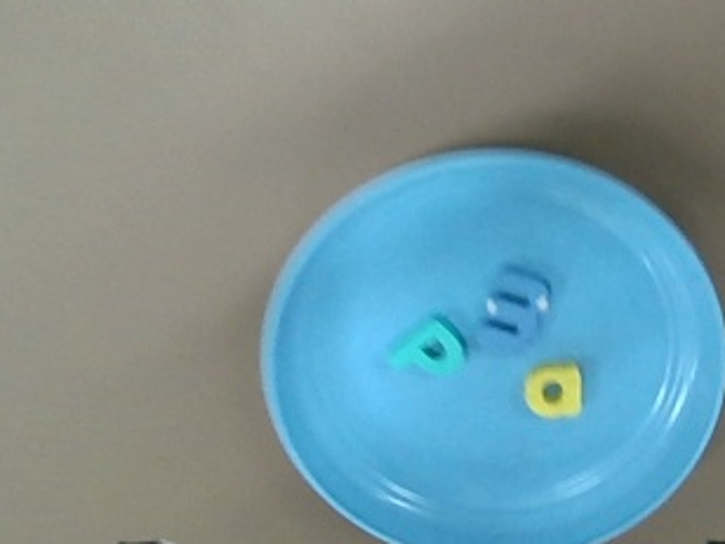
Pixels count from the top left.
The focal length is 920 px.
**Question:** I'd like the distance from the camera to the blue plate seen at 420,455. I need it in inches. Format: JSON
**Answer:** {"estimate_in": 16.8}

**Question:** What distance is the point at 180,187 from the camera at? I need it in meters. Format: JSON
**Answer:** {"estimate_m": 0.400}

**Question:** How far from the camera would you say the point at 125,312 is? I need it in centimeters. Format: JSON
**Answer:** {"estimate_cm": 42.5}

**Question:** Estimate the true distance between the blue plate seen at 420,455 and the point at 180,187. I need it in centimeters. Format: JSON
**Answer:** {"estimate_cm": 16.1}

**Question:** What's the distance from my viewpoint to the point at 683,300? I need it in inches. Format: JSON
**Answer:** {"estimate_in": 14.7}

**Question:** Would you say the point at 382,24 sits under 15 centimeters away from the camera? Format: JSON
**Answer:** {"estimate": false}

